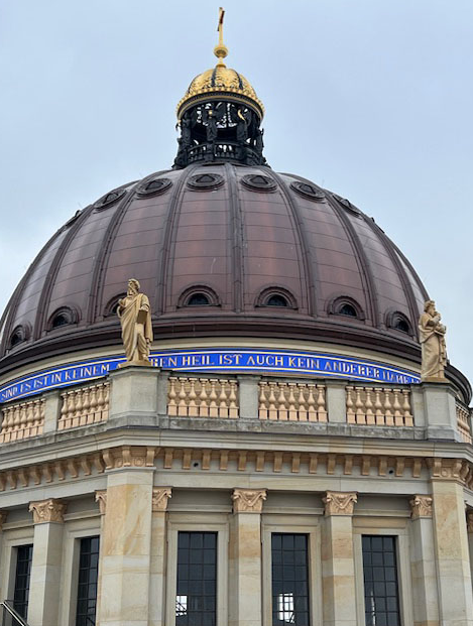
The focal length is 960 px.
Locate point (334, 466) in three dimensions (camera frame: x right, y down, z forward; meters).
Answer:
(2.21, 3.47, 21.65)

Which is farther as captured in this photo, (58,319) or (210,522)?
(58,319)

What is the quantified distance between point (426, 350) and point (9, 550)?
37.3 ft

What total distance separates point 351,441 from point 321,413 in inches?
42.5

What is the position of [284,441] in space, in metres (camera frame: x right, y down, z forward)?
(1.07, 2.84, 21.22)

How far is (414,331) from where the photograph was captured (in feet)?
110

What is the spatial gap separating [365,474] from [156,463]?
4774mm

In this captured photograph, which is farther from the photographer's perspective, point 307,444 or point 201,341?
point 201,341

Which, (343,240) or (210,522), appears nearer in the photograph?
(210,522)

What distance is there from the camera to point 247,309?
99.2 feet

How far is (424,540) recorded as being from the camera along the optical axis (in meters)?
21.4

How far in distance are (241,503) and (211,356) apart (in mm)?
8121

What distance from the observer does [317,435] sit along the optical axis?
21339 millimetres

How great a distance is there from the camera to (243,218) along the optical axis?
3291 centimetres

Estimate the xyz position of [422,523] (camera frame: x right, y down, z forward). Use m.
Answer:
(4.18, 4.75, 21.55)

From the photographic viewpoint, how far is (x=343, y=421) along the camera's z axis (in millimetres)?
22120

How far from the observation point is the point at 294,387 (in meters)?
22.3

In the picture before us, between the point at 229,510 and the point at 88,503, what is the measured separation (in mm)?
3379

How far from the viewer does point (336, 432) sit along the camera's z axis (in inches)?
854

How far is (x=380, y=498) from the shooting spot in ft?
72.6

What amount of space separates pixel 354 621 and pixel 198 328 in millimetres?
11170
